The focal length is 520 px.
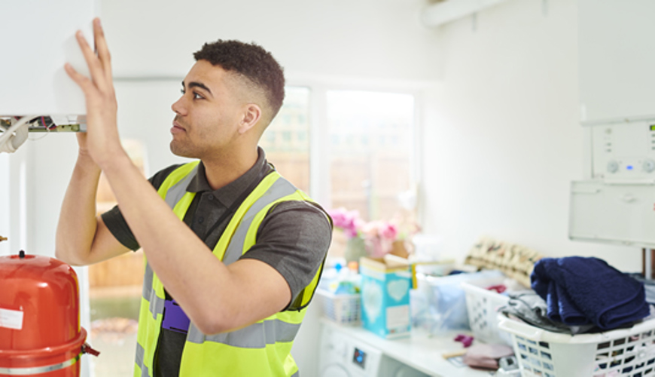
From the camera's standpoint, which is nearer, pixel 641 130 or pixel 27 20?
pixel 27 20

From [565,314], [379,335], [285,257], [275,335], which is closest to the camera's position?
[285,257]

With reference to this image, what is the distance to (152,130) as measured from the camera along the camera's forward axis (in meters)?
2.35

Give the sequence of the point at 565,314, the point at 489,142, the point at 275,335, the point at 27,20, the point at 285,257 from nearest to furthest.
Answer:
the point at 27,20 → the point at 285,257 → the point at 275,335 → the point at 565,314 → the point at 489,142

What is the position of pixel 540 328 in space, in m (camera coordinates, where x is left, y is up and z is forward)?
(-0.62, -0.41, 1.51)

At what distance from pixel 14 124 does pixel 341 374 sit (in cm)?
185

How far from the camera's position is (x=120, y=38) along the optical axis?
224 cm

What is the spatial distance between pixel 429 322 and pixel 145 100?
162 cm

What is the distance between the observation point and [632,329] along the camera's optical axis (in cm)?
147

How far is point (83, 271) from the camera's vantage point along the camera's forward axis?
2199 mm

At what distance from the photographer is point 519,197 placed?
248cm

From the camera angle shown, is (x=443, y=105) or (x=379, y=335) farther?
(x=443, y=105)

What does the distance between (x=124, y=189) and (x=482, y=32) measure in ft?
7.63

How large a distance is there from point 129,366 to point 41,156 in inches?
39.1

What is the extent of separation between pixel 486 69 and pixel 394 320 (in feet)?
4.44

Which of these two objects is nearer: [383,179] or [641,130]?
[641,130]

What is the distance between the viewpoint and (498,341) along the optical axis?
2.04 meters

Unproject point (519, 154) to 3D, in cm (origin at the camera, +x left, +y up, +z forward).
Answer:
(-92, 16, 248)

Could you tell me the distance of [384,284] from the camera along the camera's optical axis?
7.13 feet

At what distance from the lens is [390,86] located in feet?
9.93

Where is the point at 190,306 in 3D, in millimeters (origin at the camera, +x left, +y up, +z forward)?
(205, -176, 772)

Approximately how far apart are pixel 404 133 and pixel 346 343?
139 cm

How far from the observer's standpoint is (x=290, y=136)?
2801 mm
